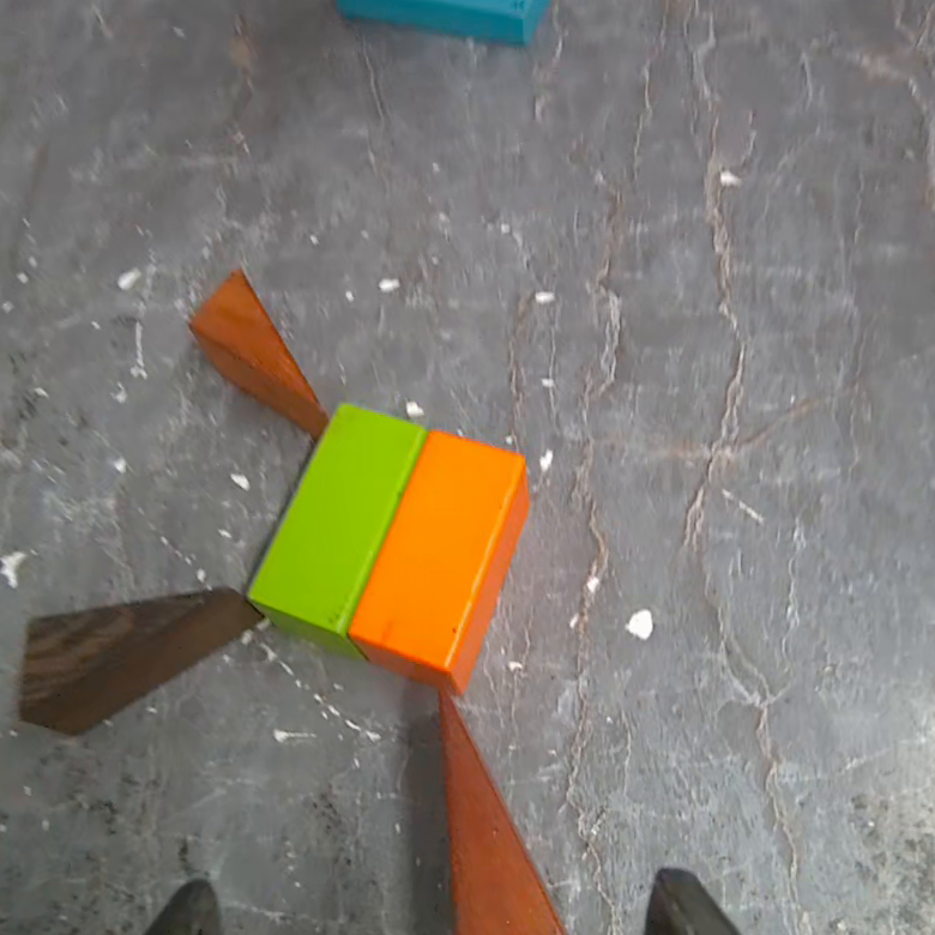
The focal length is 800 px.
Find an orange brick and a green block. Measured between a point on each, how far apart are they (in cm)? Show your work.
Orange brick: at (428, 601), depth ≈ 20.8 cm
Green block: at (317, 565), depth ≈ 21.7 cm
Difference in the image plane ≈ 3.1 cm
Depth difference = 21.7 − 20.8 = 0.9 cm
Total distance = √(difference in the image plane² + depth difference²) = √(3.1² + 0.9²) = 3.2 cm
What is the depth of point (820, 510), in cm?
23.1
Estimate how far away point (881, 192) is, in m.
0.27
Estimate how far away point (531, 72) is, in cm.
32.4
